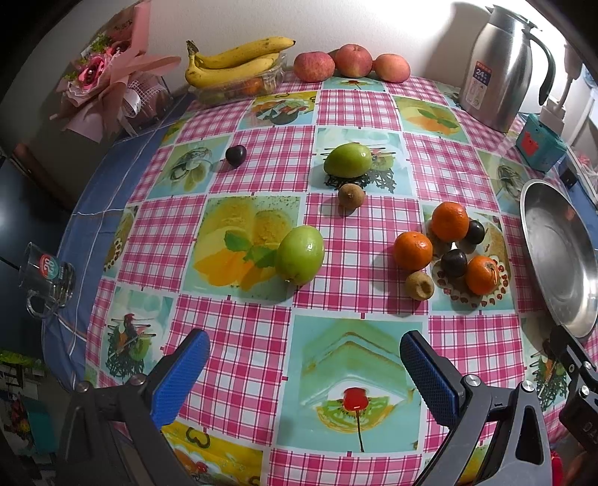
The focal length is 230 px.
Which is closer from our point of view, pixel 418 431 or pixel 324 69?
pixel 418 431

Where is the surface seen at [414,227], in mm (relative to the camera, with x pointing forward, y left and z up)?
(211, -112, 36)

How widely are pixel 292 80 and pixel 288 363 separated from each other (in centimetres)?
48.6

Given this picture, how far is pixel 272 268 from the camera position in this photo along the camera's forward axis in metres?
0.213

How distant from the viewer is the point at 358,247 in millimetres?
210

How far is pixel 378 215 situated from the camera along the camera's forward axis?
220mm

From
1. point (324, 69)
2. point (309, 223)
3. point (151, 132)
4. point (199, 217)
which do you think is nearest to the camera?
point (309, 223)

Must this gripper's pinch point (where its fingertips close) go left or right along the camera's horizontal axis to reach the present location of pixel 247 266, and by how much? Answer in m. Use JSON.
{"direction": "left", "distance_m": 0.053}

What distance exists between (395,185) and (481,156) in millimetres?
177

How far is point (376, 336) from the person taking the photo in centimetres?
17.8

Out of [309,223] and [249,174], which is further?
[249,174]

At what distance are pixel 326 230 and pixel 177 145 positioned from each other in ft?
1.009

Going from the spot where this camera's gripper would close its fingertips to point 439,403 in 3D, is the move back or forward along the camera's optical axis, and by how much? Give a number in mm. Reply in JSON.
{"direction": "back", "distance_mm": 68}

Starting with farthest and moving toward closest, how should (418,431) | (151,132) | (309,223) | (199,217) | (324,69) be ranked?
(151,132), (324,69), (199,217), (309,223), (418,431)

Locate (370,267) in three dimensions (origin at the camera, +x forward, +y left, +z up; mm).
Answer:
(202, -61, -4)

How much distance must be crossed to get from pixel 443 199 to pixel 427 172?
0.139 ft

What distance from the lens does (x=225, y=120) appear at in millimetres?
314

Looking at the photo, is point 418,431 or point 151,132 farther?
point 151,132

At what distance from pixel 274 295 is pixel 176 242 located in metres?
0.139

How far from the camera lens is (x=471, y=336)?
0.164 meters

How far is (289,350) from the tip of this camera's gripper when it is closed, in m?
0.064

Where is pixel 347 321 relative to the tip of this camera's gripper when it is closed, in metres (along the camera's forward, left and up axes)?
(0.056, -0.037, -0.014)

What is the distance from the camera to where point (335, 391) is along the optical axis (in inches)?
6.34

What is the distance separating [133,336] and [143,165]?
30.2 centimetres

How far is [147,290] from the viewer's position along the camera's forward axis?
22.0 cm

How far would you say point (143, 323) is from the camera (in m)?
0.203

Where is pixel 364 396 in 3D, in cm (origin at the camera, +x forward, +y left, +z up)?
(15.6, -4.9, -10.6)
